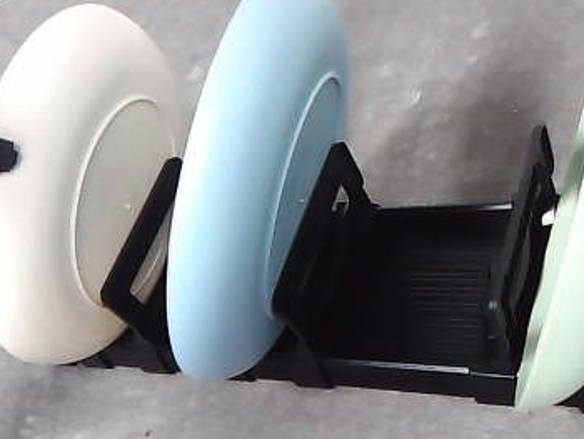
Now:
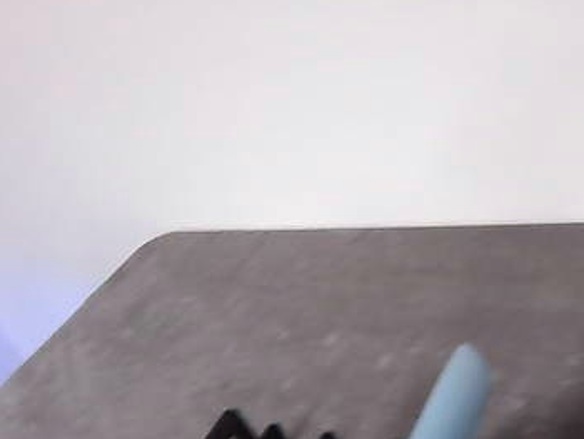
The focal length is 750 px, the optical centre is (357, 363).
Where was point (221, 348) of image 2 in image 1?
hidden
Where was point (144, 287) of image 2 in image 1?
out of view
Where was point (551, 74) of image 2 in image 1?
out of view
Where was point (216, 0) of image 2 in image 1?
out of view
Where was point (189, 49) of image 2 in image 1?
out of view
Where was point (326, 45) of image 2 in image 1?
out of view
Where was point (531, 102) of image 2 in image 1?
out of view
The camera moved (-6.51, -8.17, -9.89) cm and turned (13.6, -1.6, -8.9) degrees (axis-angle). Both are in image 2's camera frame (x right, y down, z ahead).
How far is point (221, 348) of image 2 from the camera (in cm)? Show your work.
Same point in image 1: hidden, so can't triangulate
Depth ≈ 85.2 cm
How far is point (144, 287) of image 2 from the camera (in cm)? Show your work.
Same point in image 1: out of view, so can't triangulate
Depth ≈ 102.3 cm
